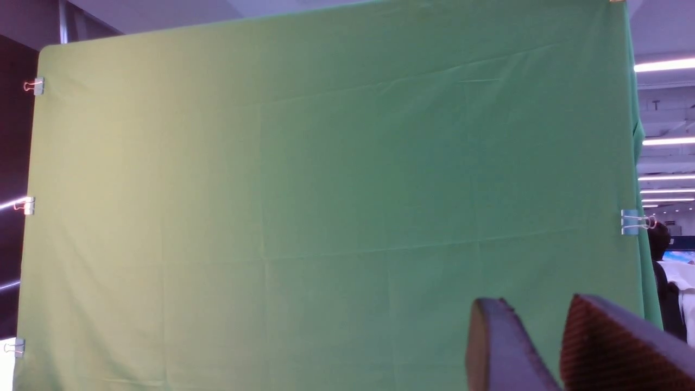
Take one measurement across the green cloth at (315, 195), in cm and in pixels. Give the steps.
Real size ≈ 88.8 cm
Edges: (30, 195), (640, 195)
Size in the image = 640 - 30 = 610 px
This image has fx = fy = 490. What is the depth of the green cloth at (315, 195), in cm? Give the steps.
Distance from the camera = focal length * real size / size in the image = 490 * 88.8 / 610 = 71.3 cm
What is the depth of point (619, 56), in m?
0.582
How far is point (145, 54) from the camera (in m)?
0.759
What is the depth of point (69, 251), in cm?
78.2
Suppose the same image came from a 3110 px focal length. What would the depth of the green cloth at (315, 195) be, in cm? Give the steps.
Distance from the camera = focal length * real size / size in the image = 3110 * 88.8 / 610 = 452.7 cm
